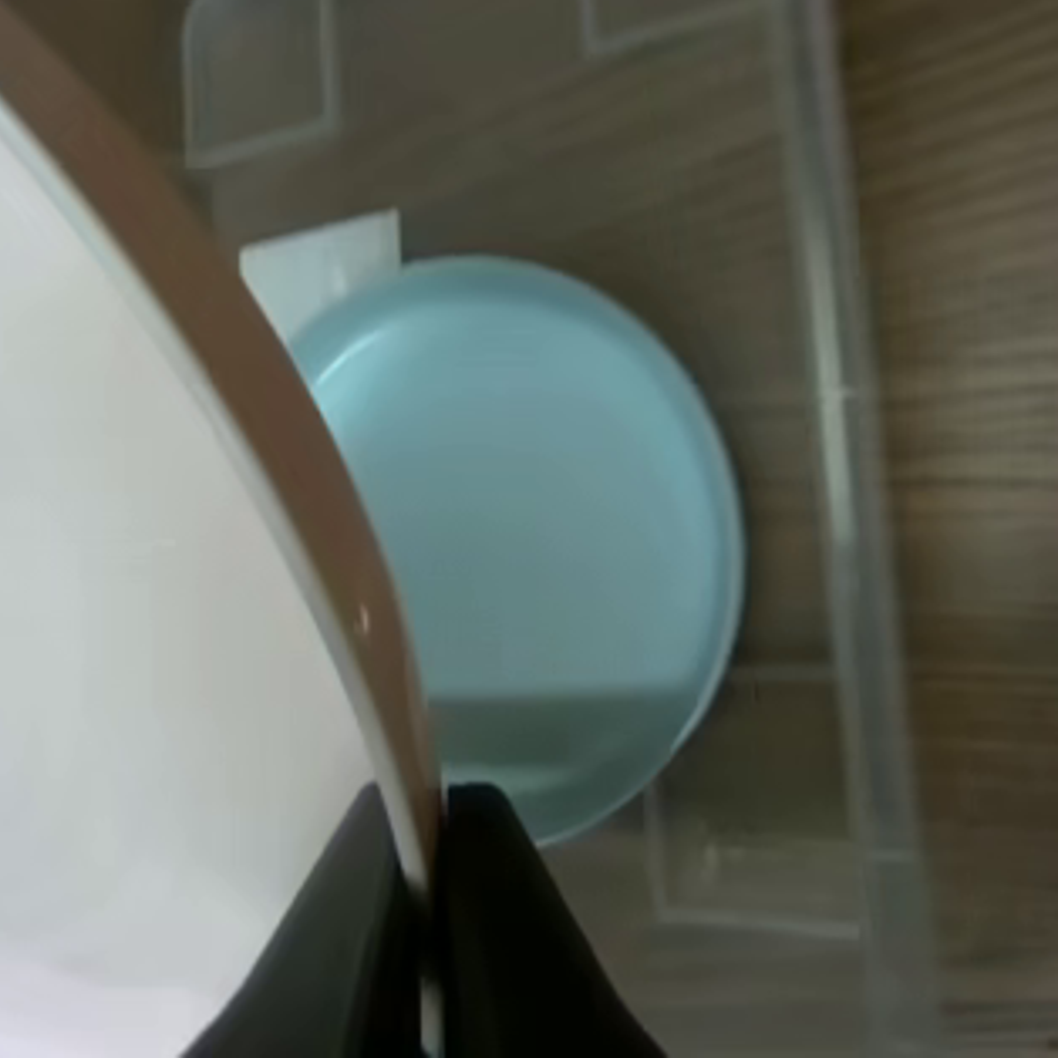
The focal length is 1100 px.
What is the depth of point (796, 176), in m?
0.335
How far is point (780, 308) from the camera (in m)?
0.335
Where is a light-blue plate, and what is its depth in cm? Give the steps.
Location: (537, 534)
Edge pixels: (460, 263), (646, 784)
Apparent span = sqrt((646 - 460)**2 + (784 - 263)**2) = 553 px
Actual span ~ 17.0 cm
Depth = focal length * actual span / apparent span = 1100 * 17.0 / 553 = 33.8 cm
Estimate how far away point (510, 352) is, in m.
0.350
